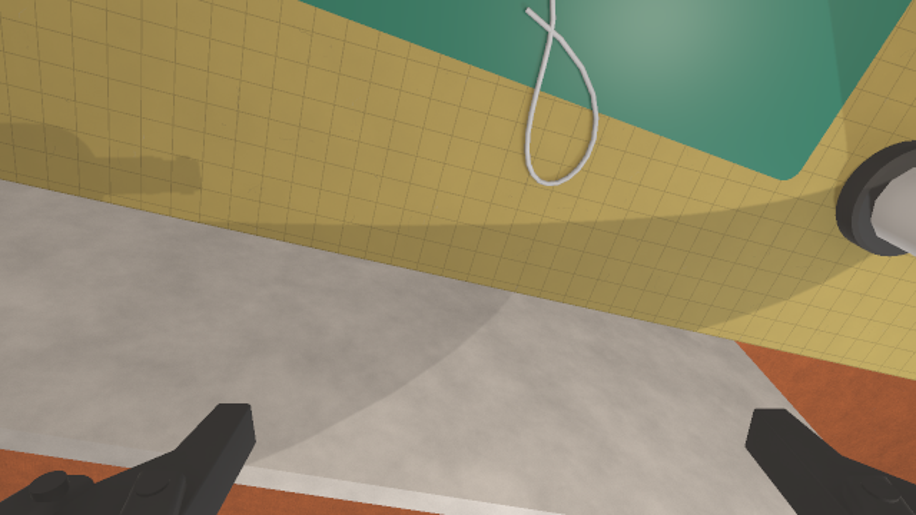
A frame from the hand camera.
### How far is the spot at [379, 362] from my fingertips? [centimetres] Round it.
42

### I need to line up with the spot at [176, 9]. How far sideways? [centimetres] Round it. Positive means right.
-19

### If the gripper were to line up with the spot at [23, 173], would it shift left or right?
left

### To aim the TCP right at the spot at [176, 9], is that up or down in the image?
up

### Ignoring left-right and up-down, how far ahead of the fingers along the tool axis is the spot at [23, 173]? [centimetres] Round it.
29

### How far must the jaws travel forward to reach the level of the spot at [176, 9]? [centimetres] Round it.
29

